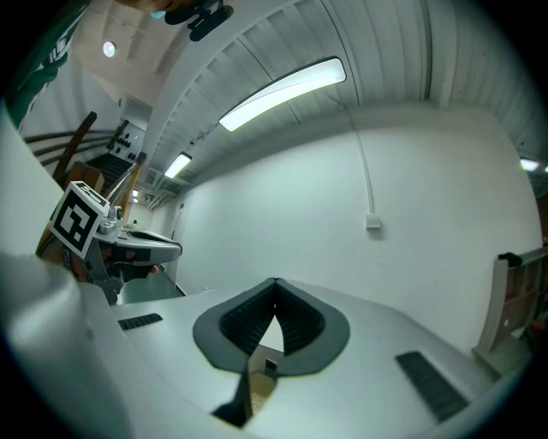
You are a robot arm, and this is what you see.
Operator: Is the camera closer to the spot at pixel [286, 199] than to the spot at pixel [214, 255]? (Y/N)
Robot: Y.
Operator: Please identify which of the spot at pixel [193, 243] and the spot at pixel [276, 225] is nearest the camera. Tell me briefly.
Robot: The spot at pixel [276, 225], it seems.
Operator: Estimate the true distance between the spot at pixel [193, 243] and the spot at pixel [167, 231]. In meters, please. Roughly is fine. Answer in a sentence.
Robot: My estimate is 2.2m.
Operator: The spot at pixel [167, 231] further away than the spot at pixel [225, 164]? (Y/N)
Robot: Y.
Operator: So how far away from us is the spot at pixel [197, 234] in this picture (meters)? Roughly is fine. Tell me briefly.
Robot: Approximately 1.9m.
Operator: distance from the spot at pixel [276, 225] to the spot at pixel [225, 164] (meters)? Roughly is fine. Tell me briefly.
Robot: Best guess: 1.6m.
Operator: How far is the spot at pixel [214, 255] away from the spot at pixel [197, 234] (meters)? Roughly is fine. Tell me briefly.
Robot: 0.7m
